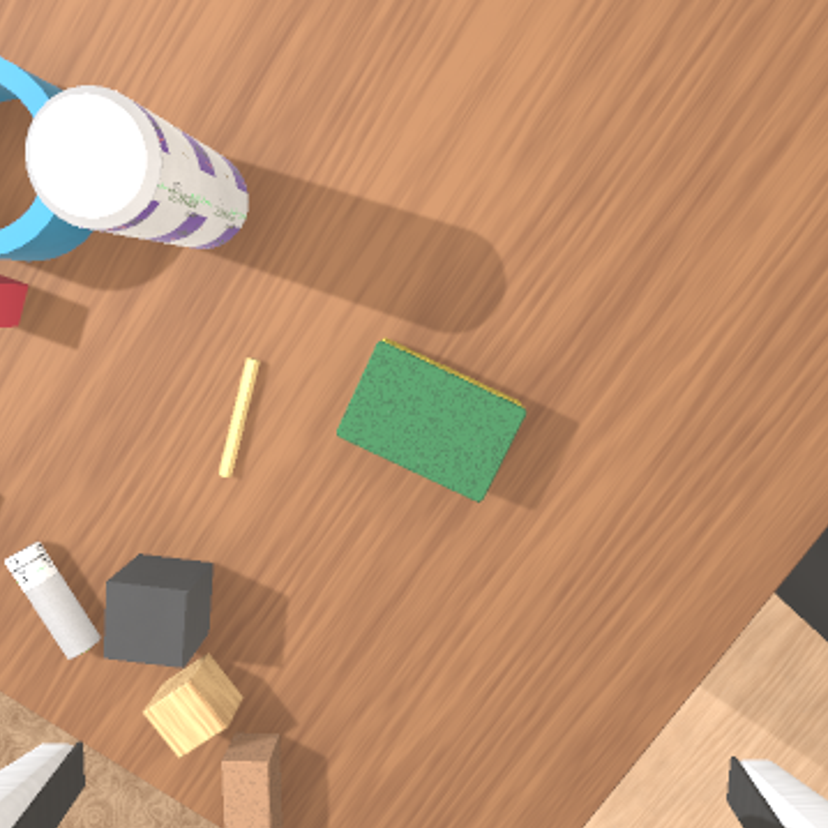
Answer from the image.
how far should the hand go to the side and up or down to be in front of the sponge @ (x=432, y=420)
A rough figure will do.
right by 9 millimeters, up by 8 millimeters

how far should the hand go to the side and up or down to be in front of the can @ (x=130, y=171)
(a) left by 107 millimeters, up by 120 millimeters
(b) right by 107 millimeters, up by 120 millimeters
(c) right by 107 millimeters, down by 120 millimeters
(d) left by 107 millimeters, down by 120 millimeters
a

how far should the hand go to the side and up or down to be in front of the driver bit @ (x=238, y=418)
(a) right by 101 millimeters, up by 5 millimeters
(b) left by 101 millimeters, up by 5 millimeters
b

